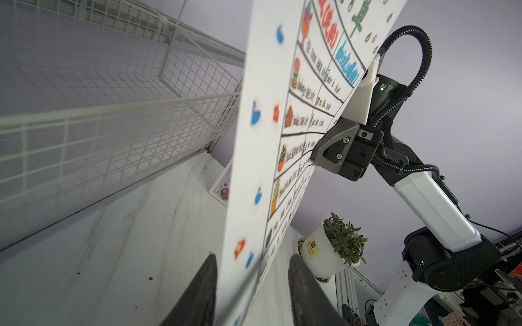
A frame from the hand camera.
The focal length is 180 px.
Camera frame question: should the TCP go up or down to point at the sheet @ <316, 41>? Tell me briefly.
Up from the camera's view.
Is the sheet @ <316, 41> located at the right of the gripper, in this picture?
Yes
